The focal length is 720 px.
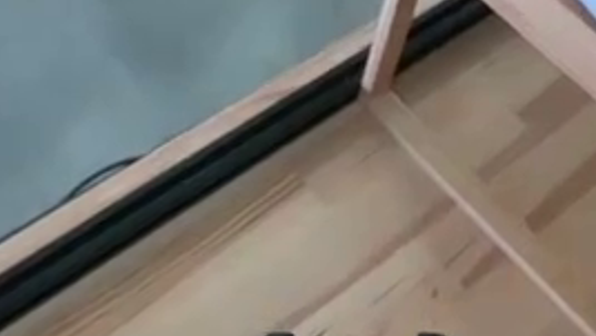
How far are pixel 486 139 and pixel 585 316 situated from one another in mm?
132

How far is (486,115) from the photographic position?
489 mm

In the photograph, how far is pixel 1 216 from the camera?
1355 millimetres

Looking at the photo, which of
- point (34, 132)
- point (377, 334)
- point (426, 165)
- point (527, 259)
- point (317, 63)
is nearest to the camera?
point (377, 334)

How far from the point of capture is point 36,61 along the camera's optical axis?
1.551 m

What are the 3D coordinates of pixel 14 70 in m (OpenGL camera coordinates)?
(-0.593, 0.202, -1.531)

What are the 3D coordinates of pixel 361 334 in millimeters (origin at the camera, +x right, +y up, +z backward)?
(36, -94, -399)

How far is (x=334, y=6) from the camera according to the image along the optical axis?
5.611 ft

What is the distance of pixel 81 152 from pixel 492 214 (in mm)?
1144

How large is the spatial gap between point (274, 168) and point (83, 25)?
4.219 feet

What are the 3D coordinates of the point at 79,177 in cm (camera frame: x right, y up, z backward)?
(-42.9, -2.0, -141.6)

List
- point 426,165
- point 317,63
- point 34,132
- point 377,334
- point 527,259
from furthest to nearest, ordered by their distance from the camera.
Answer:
point 34,132 → point 317,63 → point 426,165 → point 527,259 → point 377,334

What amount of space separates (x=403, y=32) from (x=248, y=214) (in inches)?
5.54

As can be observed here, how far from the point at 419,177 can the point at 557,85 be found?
13.1cm

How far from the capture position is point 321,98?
0.465 m

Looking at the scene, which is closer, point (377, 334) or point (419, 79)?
point (377, 334)

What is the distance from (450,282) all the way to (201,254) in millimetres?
147

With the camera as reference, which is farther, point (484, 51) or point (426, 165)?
point (484, 51)

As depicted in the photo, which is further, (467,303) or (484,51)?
(484,51)

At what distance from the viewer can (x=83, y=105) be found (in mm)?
1501

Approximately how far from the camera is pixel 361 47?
0.496m

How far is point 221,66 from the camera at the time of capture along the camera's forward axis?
5.215 feet

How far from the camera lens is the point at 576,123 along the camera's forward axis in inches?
19.39
